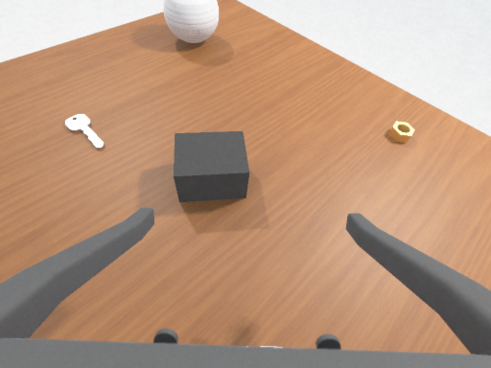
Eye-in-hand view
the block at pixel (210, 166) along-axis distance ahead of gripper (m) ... 0.06
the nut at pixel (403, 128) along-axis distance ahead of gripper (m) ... 0.16
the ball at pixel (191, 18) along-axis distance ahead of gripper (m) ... 0.22
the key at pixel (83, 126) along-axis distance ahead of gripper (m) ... 0.13
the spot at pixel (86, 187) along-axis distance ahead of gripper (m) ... 0.08
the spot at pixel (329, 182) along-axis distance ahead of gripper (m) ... 0.10
